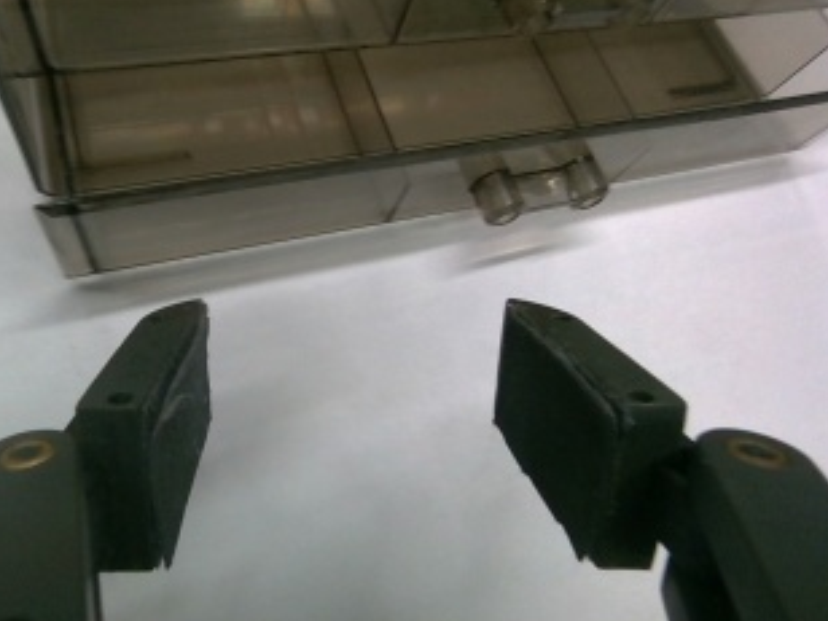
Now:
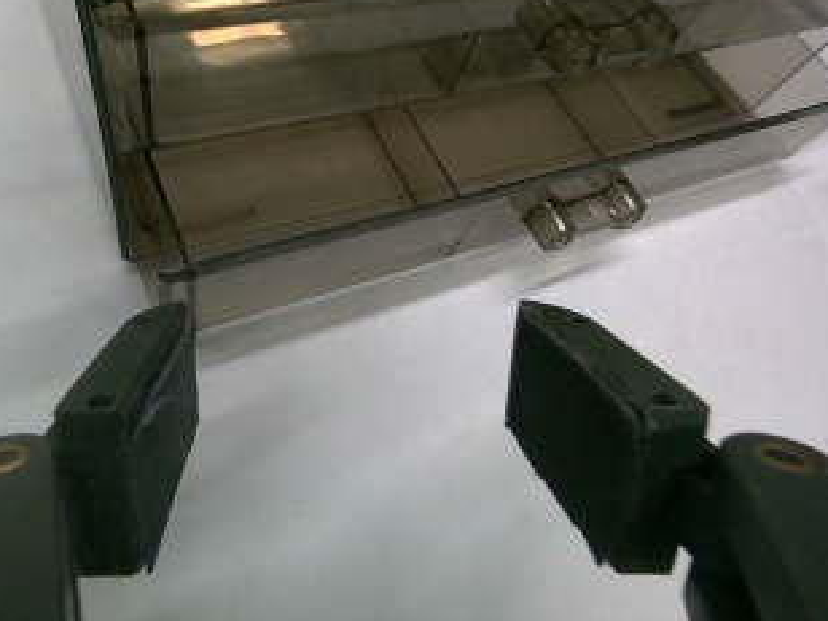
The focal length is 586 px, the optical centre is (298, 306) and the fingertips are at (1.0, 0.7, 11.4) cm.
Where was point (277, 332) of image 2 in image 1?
[191, 283]
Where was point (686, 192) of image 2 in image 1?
[672, 178]
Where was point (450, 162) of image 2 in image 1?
[394, 116]
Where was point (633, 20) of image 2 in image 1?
out of view
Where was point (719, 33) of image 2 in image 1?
out of view
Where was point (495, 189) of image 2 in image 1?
[436, 150]
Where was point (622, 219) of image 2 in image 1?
[581, 198]
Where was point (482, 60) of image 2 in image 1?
[429, 4]
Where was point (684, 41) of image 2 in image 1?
[683, 4]
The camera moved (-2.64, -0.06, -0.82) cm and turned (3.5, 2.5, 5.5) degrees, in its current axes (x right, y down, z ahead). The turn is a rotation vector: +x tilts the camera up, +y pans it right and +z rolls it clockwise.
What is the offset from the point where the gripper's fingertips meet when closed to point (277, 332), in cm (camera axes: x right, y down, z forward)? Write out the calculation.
Same point in image 1: (191, 283)
Lens distortion: small
With the camera's turn undone = (191, 283) rotated by (-3.5, -2.5, -5.5) degrees = (164, 330)
Parallax in x = 164 - 277 = -113 px
Pixels from centre = 164 - 298 = -134 px
Depth = (focal length * move right - pixels from centre * move ahead) / parallax = (586 * (-2.64) - (-134) * (-0.82)) / (-113) = (-1547.04 - 109.88) / (-113) = -1656.92 / (-113) = 14.7 cm
Right of the camera = (x - centre x) * depth / focal length = (277 - 298) * 14.7 / 586 = -0.5 cm
Down from the camera = (y - centre y) * depth / focal length = (332 - 306) * 14.7 / 586 = 0.7 cm
From the fingertips = (right, down, depth) - fingertips = (-0.5, 0.7, 14.7) - (1.0, 0.7, 11.4) = (-1.5, 0.0, 3.3) cm
Would closing now pinch that exact spot? no
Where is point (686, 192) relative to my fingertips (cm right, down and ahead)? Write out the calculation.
Same point in image 1: (672, 178)
Lens distortion: small
With the camera's turn undone = (672, 178) rotated by (-3.5, -2.5, -5.5) degrees = (621, 185)
Parallax in x = 621 - 686 = -65 px
Pixels from centre = 621 - 298 = 323 px
Depth = (focal length * move right - pixels from centre * move ahead) / parallax = (586 * (-2.64) - 323 * (-0.82)) / (-65) = (-1547.04 - (-264.86)) / (-65) = -1282.18 / (-65) = 19.7 cm
Right of the camera: about 13.2 cm
Down from the camera: about -3.9 cm
From the fingertips = (right, down, depth) - fingertips = (13.2, -3.9, 19.7) - (1.0, 0.7, 11.4) = (12.2, -4.6, 8.3) cm
Would closing now pinch that exact spot? no
